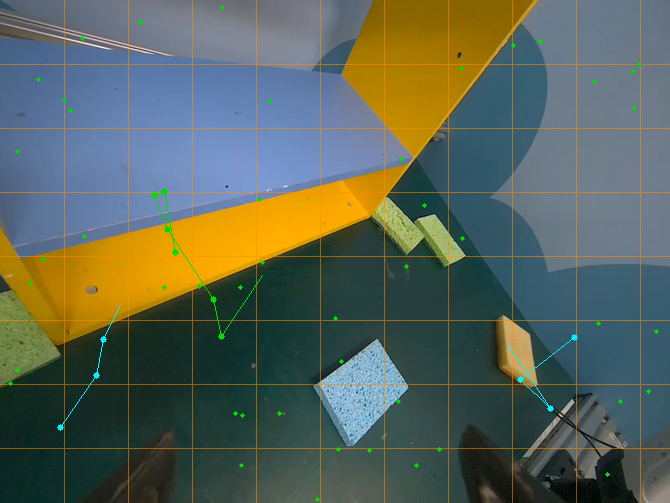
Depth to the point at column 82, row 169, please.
7.8 in
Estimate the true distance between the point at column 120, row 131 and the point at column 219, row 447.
11.2 in
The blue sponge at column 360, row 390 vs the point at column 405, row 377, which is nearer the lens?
the blue sponge at column 360, row 390
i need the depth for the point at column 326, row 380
13.2 in
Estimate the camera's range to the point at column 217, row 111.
12.0 in
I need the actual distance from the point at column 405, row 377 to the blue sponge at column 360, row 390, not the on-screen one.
3.8 in
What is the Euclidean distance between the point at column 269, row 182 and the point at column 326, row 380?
8.8 in
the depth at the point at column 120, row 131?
9.1 in
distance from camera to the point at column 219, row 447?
10.2 in
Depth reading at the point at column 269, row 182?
11.2 in
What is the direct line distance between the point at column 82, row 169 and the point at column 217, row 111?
5.7 in
